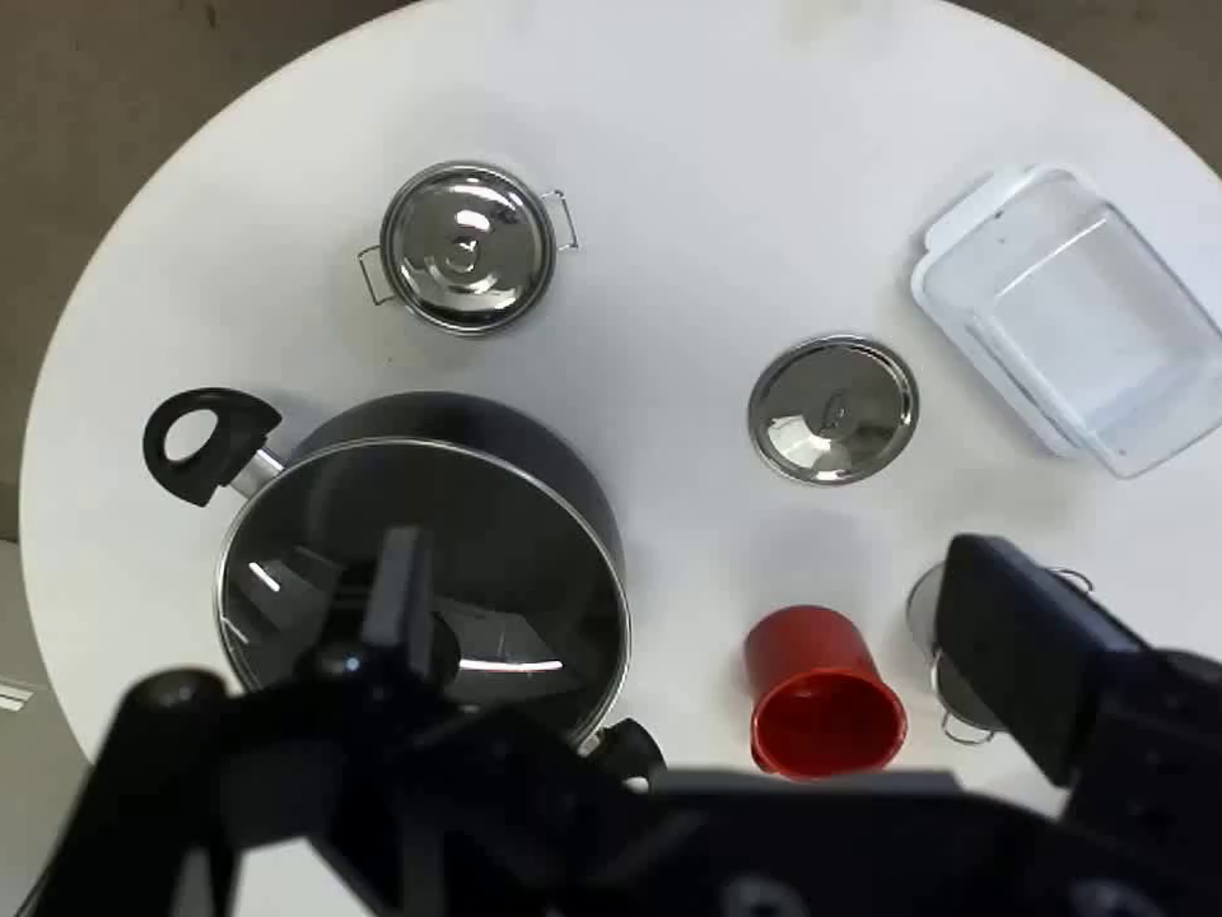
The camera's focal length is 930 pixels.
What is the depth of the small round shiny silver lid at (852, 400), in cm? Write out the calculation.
Physical size ≈ 9.7 cm
Edge pixels: (757, 448), (909, 372)
Apparent size = √((909 − 757)² + (448 − 372)²) = 170 px
Depth = focal length × physical size ÷ apparent size = 930 × 9.7 ÷ 170 = 53.1 cm
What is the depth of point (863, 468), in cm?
57.6
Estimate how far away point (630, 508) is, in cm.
61.8
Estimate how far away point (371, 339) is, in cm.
60.3
